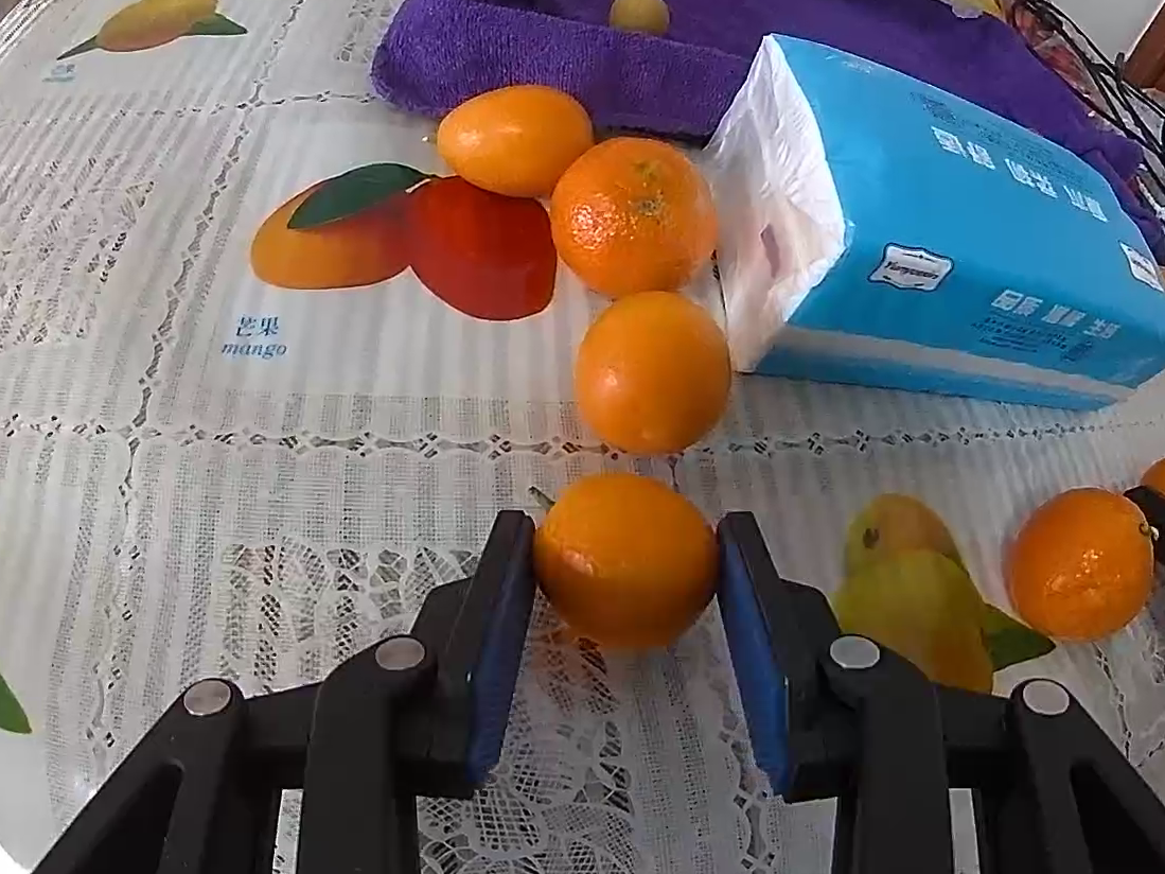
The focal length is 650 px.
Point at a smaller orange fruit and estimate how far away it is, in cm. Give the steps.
Position in the image: (625, 558)
Edge pixels: (549, 509), (701, 610)
Apparent size = sqrt((701 - 549)^2 + (610 - 509)^2) = 182 px
True size ≈ 3.1 cm
Depth = focal length * true size / apparent size = 650 * 3.1 / 182 = 11.1 cm
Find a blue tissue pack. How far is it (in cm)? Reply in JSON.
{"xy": [902, 238], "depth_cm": 12.5}
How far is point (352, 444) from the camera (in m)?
0.129
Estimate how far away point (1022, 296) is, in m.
0.137
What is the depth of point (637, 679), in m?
0.116
